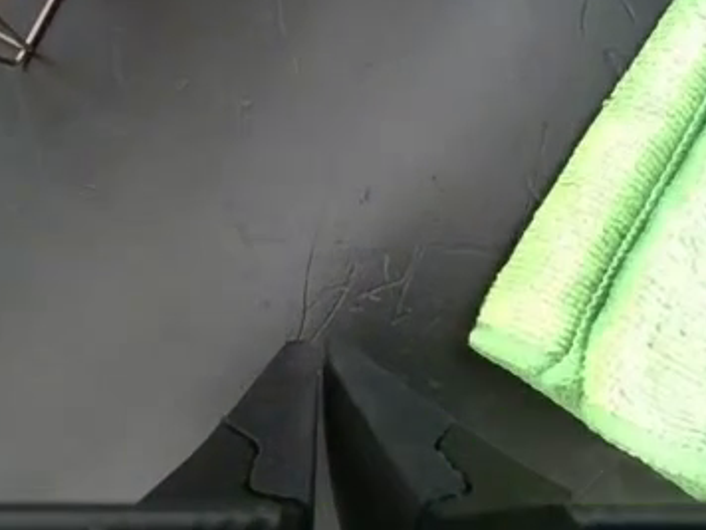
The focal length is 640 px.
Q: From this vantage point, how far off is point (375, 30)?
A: 18 cm.
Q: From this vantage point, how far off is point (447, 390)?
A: 18 cm.
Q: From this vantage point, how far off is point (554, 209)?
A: 18 cm.
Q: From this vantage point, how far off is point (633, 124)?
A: 18 cm.
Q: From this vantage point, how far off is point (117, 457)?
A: 18 cm.
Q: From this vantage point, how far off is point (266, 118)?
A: 18 cm.
